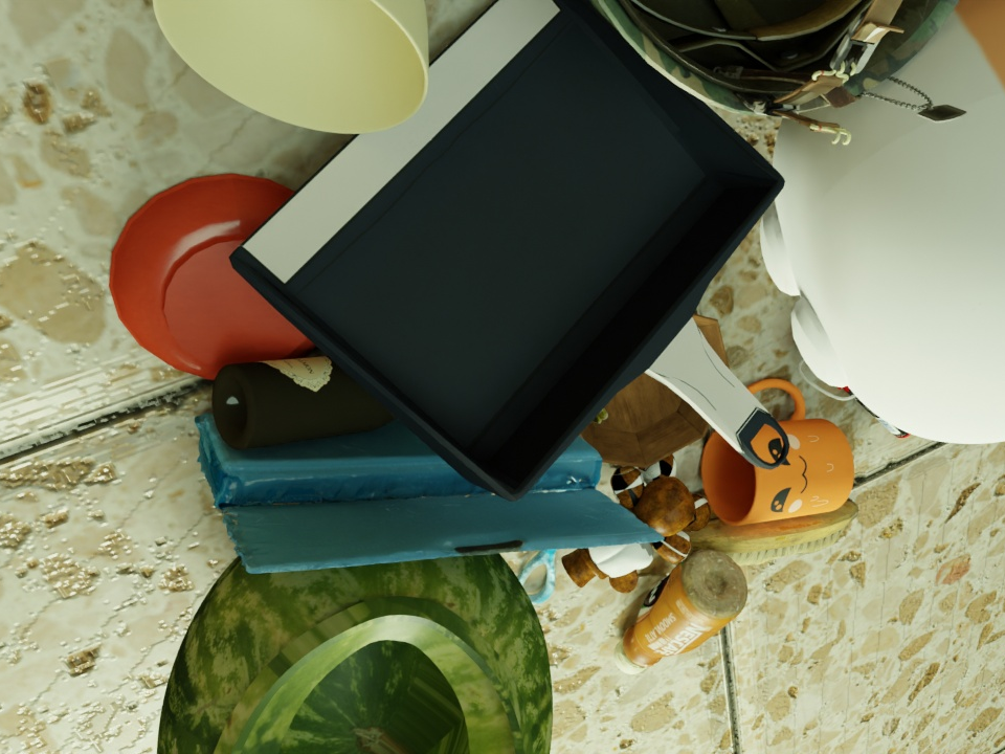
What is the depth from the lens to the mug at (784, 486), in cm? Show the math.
Edge pixels: (701, 457), (853, 457)
True size across the view ≈ 12.2 cm
Size in the image = 853 - 701 = 152 px
Focal length ≈ 960 px
Depth = focal length * true size / size in the image = 960 * 12.2 / 152 = 77.1 cm
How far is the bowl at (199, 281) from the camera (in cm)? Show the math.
Edge pixels: (212, 175), (212, 379)
True size across the view ≈ 11.1 cm
Size in the image = 379 - 175 = 204 px
Depth = focal length * true size / size in the image = 960 * 11.1 / 204 = 52.2 cm
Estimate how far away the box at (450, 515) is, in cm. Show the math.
Edge pixels: (216, 506), (648, 527)
True size across the view ≈ 25.1 cm
Size in the image = sqrt((648 - 216)^2 + (527 - 506)^2) = 433 px
Depth = focal length * true size / size in the image = 960 * 25.1 / 433 = 55.6 cm
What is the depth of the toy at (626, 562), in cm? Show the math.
Edge pixels: (663, 458), (584, 586)
True size across the view ≈ 11.3 cm
Size in the image = sqrt((663 - 584)^2 + (586 - 458)^2) = 150 px
Depth = focal length * true size / size in the image = 960 * 11.3 / 150 = 72.3 cm
